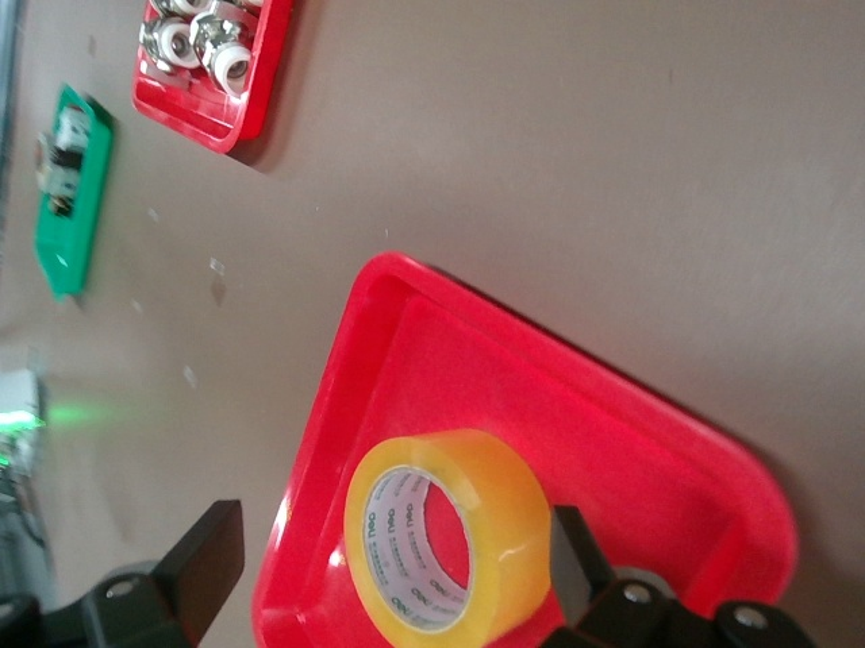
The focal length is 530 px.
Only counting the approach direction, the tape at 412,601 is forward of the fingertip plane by 4.4 in.
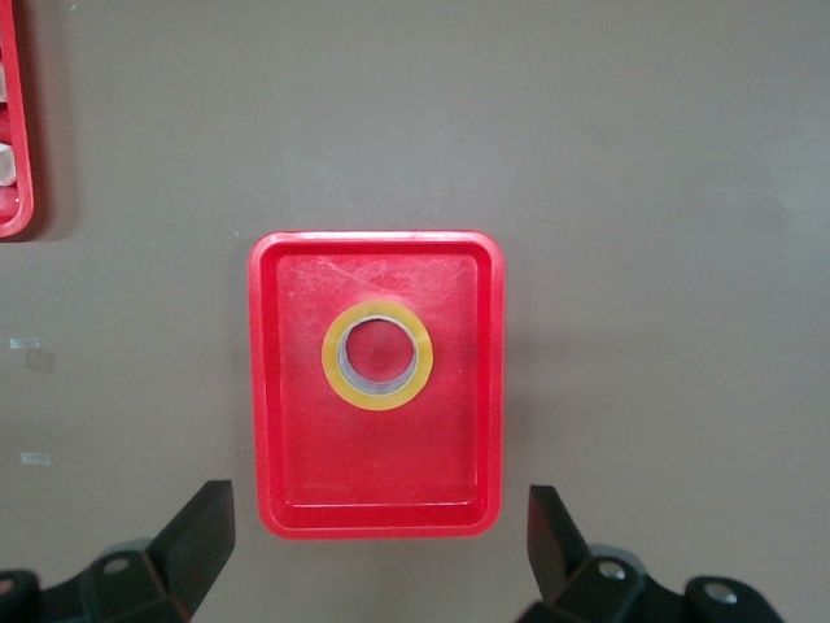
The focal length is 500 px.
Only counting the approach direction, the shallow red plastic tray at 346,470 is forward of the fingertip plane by 15.4 in.
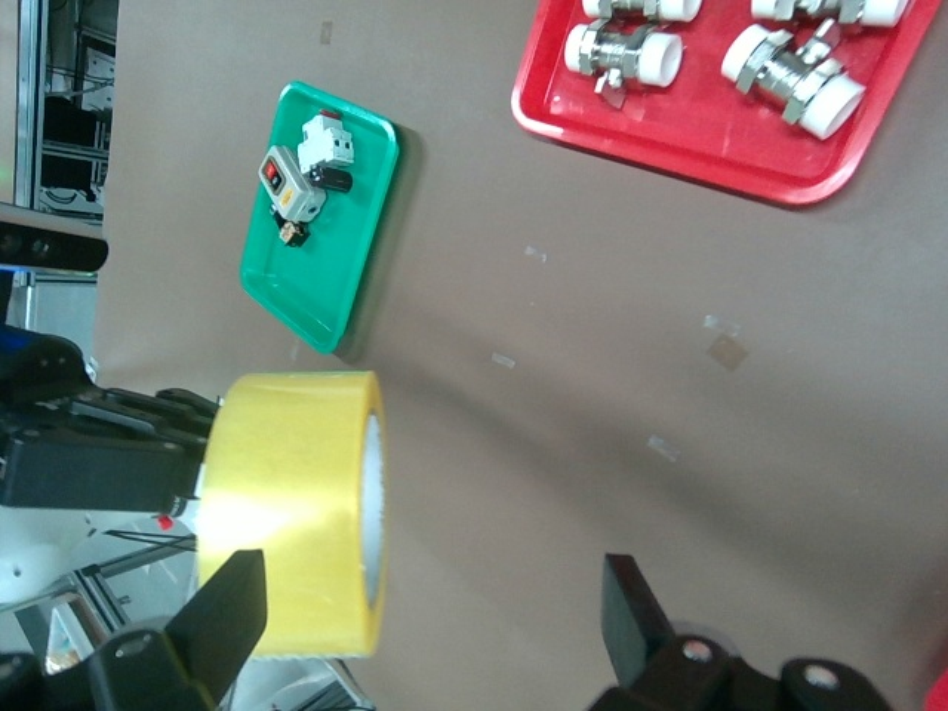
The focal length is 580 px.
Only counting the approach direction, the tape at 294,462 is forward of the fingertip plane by 2.1 in.
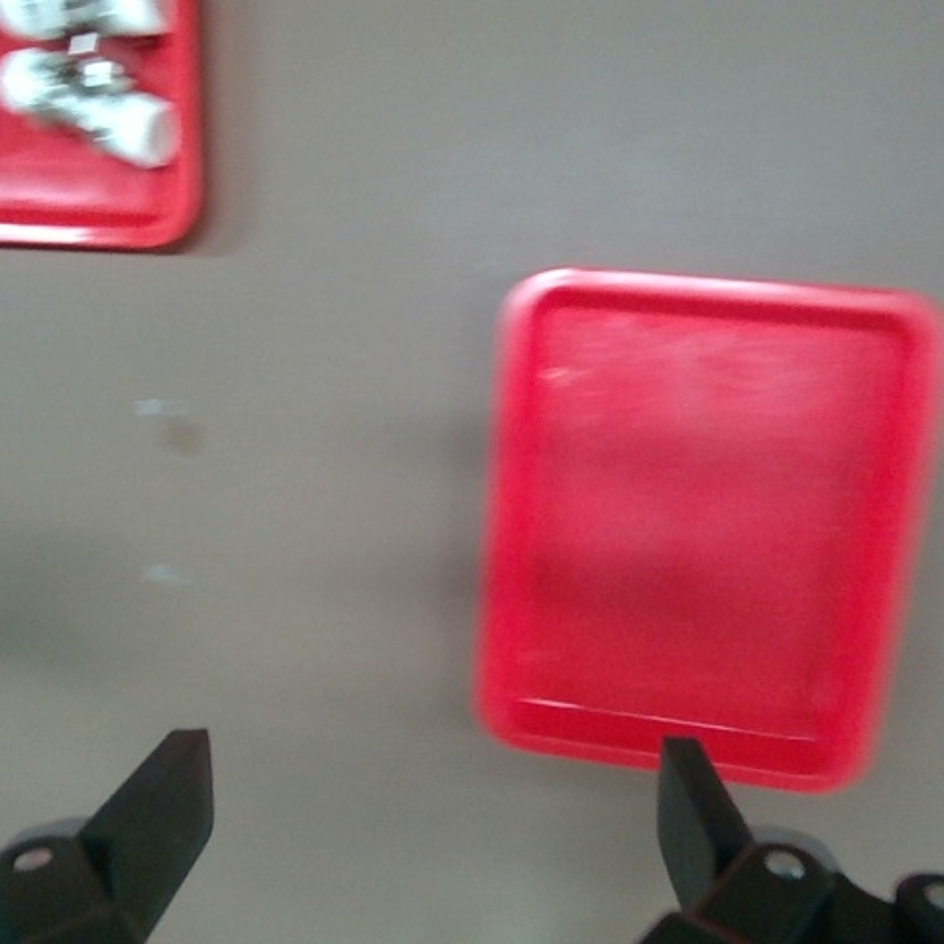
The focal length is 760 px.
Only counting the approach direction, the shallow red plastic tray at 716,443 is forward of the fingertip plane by 13.6 in.
